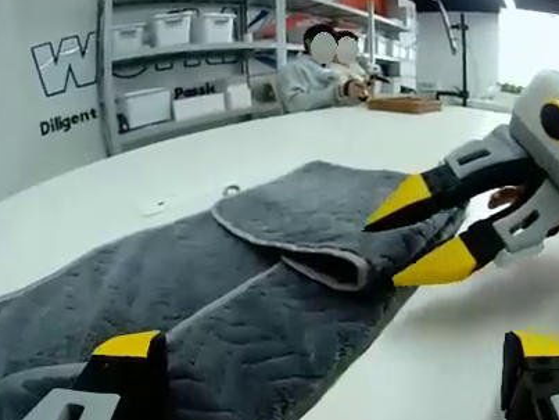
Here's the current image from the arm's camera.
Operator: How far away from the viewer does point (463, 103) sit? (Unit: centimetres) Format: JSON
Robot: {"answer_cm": 175.4}
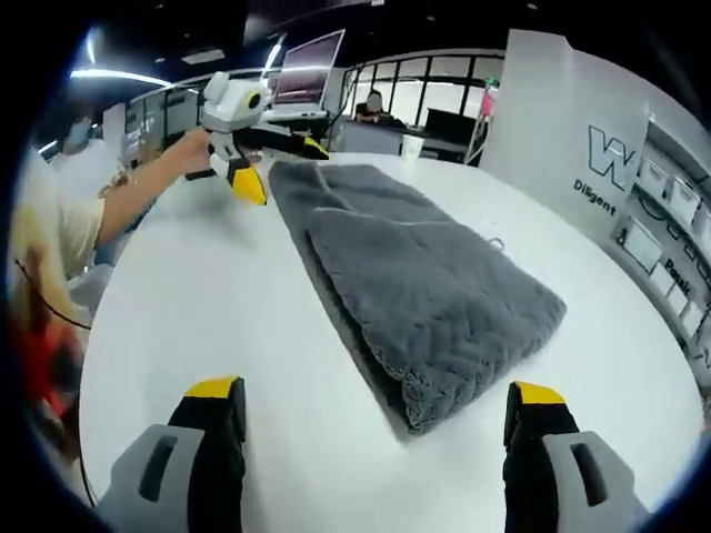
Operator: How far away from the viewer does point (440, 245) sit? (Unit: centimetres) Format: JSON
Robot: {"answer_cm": 27.5}
